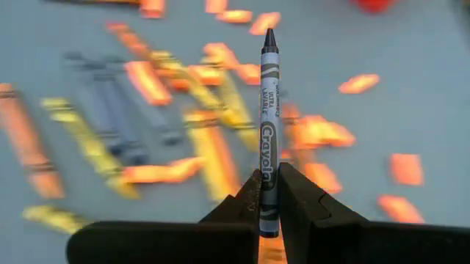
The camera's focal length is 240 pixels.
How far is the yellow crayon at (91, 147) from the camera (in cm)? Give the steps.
Actual span ~ 1.4 cm
Endpoints: (83, 154), (100, 141)
Span in the image = sqrt((100 - 83)**2 + (154 - 141)**2) = 21 px
Depth = focal length * actual span / span in the image = 240 * 1.4 / 21 = 16.0 cm
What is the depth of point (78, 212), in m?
0.143
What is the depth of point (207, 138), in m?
0.171
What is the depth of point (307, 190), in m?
0.077
